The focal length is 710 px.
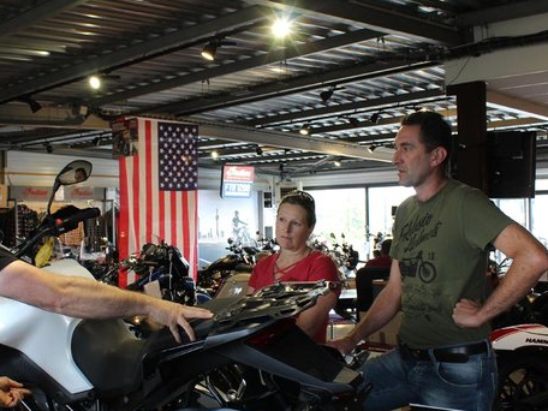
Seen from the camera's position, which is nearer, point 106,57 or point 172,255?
point 172,255

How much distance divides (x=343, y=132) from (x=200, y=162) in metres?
6.89

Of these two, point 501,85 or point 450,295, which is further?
point 501,85

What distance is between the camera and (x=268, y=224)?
23774 mm

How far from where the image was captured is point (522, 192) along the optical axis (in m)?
6.66

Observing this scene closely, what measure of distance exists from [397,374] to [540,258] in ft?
2.27

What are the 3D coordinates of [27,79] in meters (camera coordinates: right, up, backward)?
(-2.94, 1.50, -8.33)

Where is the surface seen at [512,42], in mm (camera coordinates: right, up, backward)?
(2022, 1385, -6295)

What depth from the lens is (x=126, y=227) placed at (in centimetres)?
972

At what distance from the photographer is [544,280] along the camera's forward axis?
7756mm

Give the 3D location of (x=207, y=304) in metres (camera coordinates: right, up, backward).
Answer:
(-0.22, -0.32, -2.30)

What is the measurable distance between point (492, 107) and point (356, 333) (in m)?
8.96

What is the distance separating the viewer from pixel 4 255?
1.88 metres

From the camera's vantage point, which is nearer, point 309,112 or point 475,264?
point 475,264

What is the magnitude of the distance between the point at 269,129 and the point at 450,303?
1069cm

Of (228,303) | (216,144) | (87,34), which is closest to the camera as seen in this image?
(228,303)

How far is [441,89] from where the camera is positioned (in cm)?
944

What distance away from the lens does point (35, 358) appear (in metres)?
2.51

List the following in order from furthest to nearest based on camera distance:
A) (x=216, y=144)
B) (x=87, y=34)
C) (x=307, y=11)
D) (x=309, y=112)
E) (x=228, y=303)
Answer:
(x=216, y=144), (x=309, y=112), (x=87, y=34), (x=307, y=11), (x=228, y=303)

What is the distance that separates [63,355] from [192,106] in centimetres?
781

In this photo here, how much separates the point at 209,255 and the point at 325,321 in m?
10.7

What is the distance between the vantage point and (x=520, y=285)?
2318 mm

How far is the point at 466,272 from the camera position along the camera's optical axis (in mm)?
2449
